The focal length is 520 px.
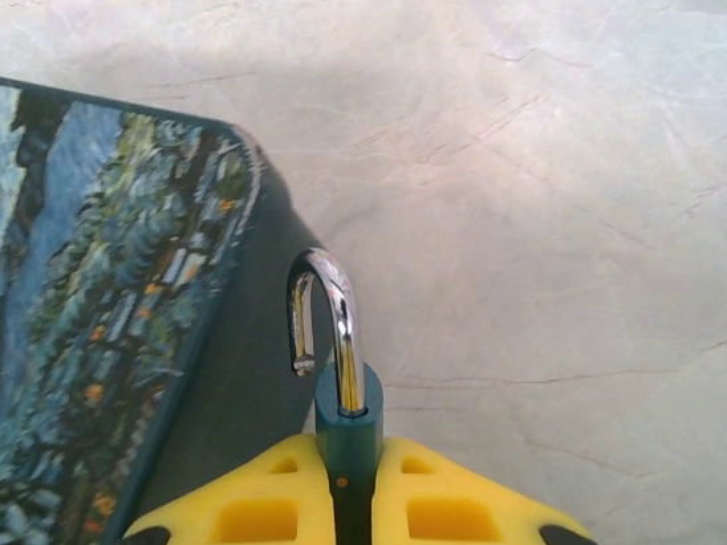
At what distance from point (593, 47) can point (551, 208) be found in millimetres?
59

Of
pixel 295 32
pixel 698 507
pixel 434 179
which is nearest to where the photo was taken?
pixel 698 507

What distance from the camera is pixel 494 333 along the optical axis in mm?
147

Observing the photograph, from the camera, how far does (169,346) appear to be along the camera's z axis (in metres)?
0.08

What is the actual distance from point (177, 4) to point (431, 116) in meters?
0.13

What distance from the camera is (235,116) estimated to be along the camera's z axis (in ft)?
0.63

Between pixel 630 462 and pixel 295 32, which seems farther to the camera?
pixel 295 32

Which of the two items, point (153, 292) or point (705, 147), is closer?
point (153, 292)

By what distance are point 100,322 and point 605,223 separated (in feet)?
0.43

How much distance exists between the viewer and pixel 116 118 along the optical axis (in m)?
0.10

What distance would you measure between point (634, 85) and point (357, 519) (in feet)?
0.50

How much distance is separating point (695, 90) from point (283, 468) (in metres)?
0.16

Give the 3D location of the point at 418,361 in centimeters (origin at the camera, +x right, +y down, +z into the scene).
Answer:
(1.6, 2.5, 14.9)

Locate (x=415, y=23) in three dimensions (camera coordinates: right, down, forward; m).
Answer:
(0.019, -0.089, 0.187)

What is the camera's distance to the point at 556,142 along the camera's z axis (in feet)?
0.53

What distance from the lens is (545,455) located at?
0.14 metres

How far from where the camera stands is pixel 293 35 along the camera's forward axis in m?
0.20

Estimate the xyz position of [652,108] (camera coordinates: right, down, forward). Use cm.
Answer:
(8.7, -4.9, 15.9)

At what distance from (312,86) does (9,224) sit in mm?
118

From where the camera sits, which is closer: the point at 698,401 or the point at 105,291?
the point at 105,291

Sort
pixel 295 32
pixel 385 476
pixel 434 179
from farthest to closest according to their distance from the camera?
1. pixel 295 32
2. pixel 434 179
3. pixel 385 476

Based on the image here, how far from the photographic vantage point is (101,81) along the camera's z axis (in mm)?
211

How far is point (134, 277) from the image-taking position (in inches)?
3.44
